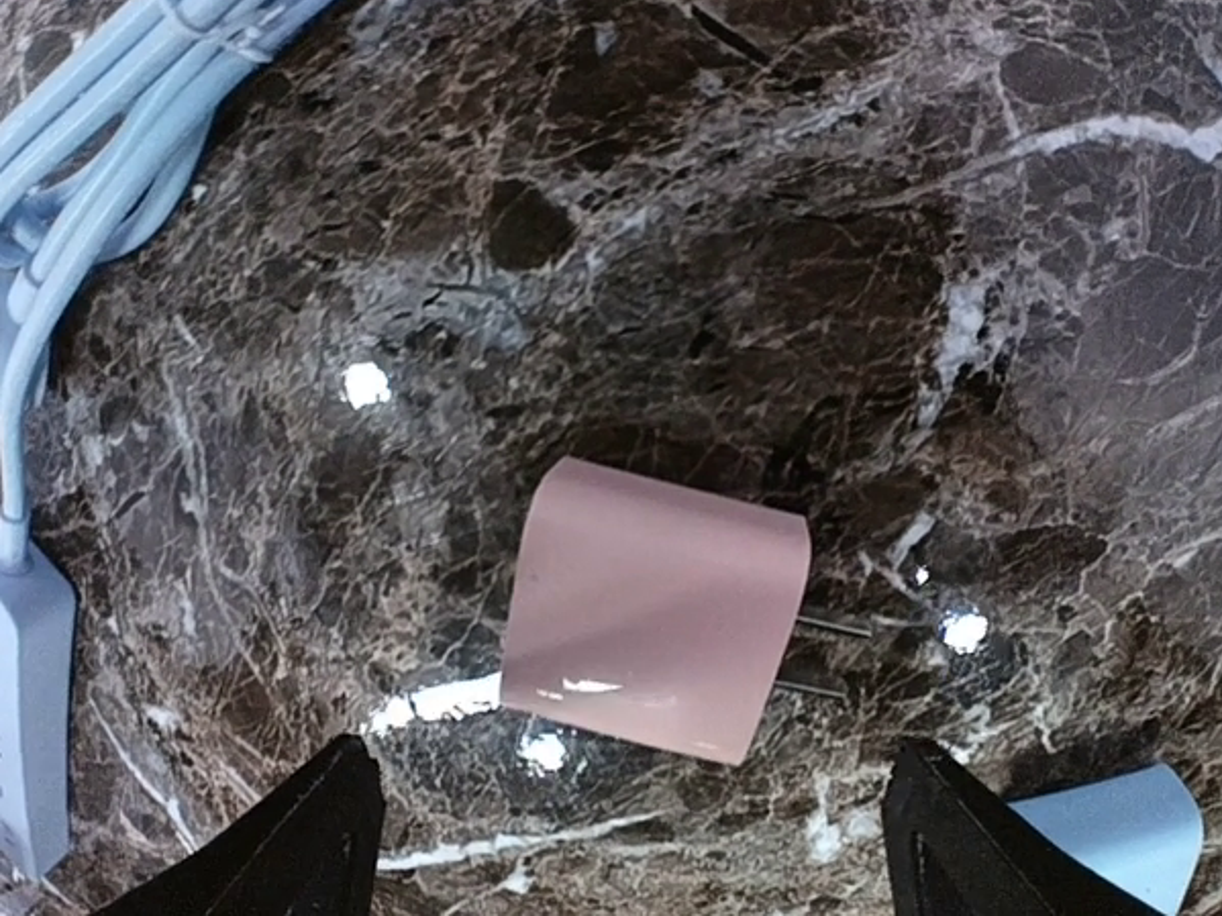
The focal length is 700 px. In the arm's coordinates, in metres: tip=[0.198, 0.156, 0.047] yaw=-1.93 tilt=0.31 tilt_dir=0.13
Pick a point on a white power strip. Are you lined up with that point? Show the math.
White power strip: pixel (37, 600)
Spot straight below the gripper: (647, 740)
Gap right in the image ≈ -0.181 m
Gap up in the image ≈ -0.006 m (measured parallel to the ground, though from here the point appears above the landing spot)
Image right, in the arm's axes = (cos(yaw), sin(yaw)) = (cos(-1.93), sin(-1.93)) = (-0.352, -0.936)
Image up, in the arm's axes = (-sin(yaw), cos(yaw)) = (0.936, -0.352)
Move = gap right × image right + gap up × image up = -0.181 × (-0.352, -0.936) + (-0.006) × (0.936, -0.352) = (0.058, 0.172) m
New position = tip + move = (0.198, 0.156) + (0.058, 0.172) = (0.256, 0.328) m
Distance to move = √(0.058² + 0.172²) = 0.182 m
Lined up (within 0.02 m)? 0.182 ≥ 0.02, so no
